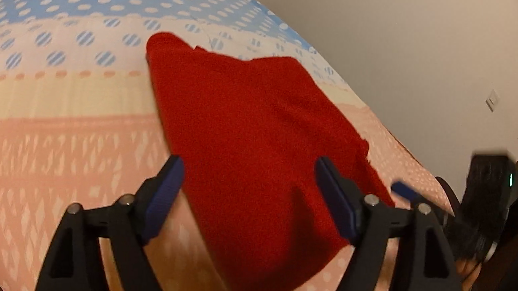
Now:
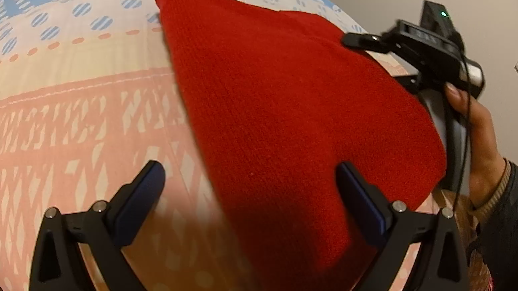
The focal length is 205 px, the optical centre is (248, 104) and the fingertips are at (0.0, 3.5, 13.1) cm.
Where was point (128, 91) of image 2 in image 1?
[137, 132]
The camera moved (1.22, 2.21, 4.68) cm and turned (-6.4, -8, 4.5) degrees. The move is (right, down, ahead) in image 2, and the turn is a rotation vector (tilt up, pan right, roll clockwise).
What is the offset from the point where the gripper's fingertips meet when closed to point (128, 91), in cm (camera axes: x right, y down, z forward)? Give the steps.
In image 1: (137, 132)
Lens distortion: large, but it mostly cancels out here
Without the rotation = (137, 132) rotated by (6.4, 8, -4.5) degrees = (174, 115)
Shift in x = 174 - 128 = 46 px
Pixels from centre = 174 - 248 = -74 px
Depth = (focal length * move right - pixels from centre * move ahead) / shift = (205 * 1.22 - (-74) * 4.68) / 46 = (250.1 - (-346.32)) / 46 = 596.42 / 46 = 13.0 cm
Right of the camera ~ -8.7 cm
Down from the camera ~ -0.9 cm
From the fingertips = (right, down, depth) - fingertips = (-8.7, -0.9, 13.0) - (0.0, 3.5, 13.1) = (-8.7, -4.4, -0.1) cm
Between the fingers? no
